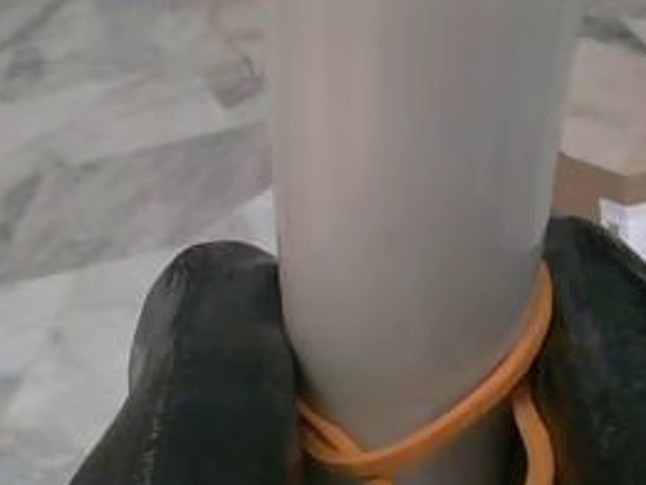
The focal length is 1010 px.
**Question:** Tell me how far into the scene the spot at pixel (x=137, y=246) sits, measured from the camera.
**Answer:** ~146.8 cm

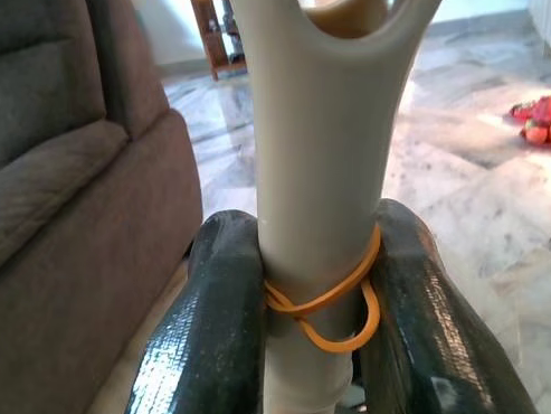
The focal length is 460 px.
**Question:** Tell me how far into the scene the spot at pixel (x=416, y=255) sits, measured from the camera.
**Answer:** ~6.8 cm

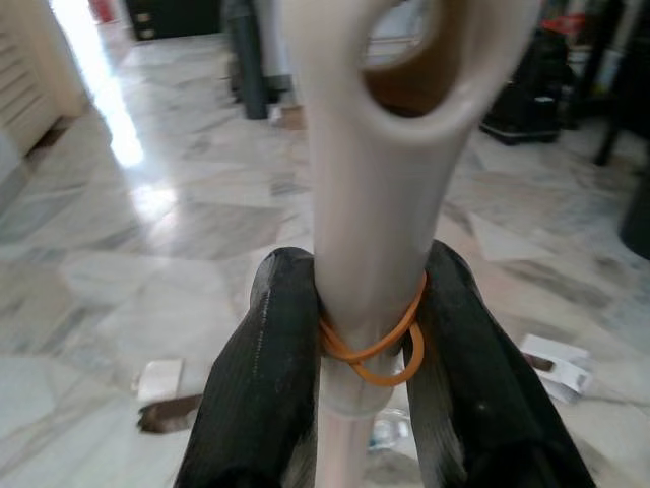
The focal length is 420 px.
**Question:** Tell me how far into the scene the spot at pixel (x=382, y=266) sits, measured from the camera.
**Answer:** ~6.7 cm

